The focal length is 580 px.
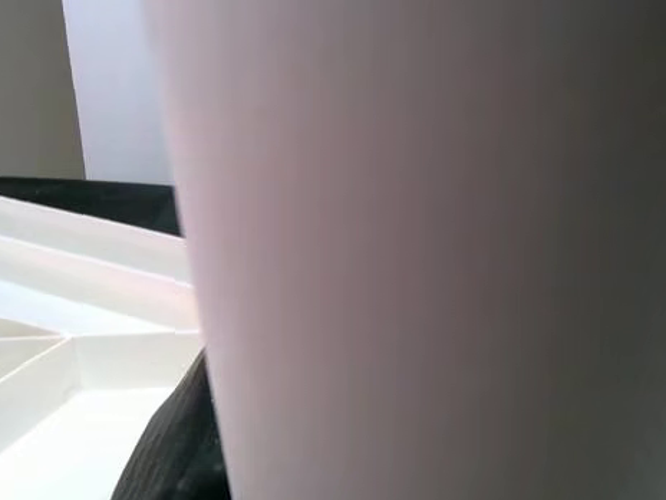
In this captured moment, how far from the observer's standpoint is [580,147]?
0.046 m

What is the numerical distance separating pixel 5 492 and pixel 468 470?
0.243m

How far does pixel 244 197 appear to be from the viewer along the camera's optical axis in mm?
60

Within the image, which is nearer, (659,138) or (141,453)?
(659,138)

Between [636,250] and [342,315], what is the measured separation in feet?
0.091

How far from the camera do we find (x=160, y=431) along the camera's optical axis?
0.230 feet

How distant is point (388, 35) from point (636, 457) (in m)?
0.050

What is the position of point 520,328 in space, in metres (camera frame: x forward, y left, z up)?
(0.052, -0.017, -0.007)

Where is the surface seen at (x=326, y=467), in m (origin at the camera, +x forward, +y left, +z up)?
(0.064, 0.001, -0.024)

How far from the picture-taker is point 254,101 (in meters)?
0.056

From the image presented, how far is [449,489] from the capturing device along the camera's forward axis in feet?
0.201

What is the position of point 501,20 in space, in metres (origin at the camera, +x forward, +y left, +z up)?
(0.044, -0.013, 0.018)

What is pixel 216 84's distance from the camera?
60 mm

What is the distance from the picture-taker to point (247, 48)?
0.181ft

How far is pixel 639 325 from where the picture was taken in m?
0.052

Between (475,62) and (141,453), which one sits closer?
(475,62)

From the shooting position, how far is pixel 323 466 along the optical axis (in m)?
0.065

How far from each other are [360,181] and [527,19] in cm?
1.9
